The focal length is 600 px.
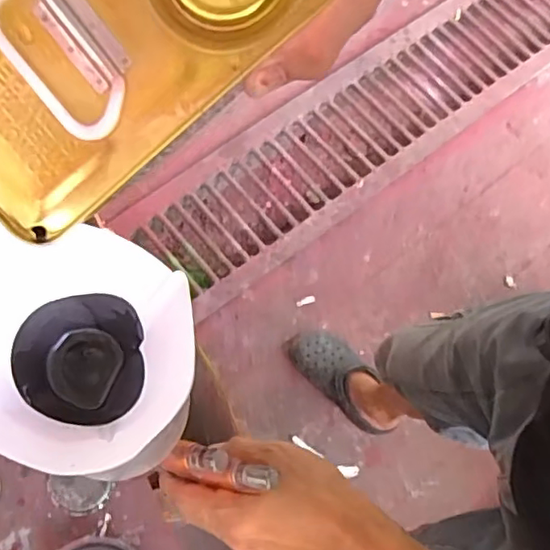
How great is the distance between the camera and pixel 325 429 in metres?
1.281

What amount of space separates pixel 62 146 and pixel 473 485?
49.17 inches

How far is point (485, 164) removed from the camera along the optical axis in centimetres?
161.6

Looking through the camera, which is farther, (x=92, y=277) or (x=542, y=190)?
(x=542, y=190)

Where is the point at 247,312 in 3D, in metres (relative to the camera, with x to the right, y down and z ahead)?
(-0.067, 0.086, 1.331)

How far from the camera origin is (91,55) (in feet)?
0.738

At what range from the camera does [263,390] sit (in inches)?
51.20

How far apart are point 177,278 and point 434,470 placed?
3.741ft

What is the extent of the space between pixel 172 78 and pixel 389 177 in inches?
52.29

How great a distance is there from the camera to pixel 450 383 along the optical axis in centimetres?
73.7

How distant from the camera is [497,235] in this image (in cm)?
155.0

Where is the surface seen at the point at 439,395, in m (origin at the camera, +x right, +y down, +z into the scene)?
(0.198, 0.151, 0.768)

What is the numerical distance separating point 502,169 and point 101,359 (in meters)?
1.517

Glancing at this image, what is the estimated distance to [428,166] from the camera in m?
1.554

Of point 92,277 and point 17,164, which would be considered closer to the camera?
point 17,164

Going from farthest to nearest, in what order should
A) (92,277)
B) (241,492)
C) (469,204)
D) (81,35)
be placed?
(469,204), (241,492), (92,277), (81,35)

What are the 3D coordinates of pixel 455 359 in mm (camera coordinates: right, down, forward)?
(205, 100, 730)

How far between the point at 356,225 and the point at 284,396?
0.447 metres

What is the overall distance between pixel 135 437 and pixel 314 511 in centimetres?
19.4

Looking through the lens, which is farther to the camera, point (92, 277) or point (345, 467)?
point (345, 467)

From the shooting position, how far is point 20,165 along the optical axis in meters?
0.229

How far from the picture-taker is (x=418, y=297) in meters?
1.455

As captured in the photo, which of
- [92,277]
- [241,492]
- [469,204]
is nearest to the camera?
[92,277]
